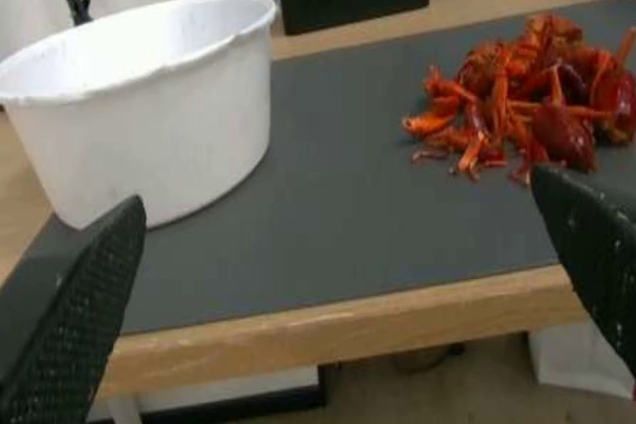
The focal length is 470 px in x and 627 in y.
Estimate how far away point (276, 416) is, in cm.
109.7
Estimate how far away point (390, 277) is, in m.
0.262
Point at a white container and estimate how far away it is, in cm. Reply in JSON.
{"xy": [145, 100], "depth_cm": 28.6}
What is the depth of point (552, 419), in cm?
97.8
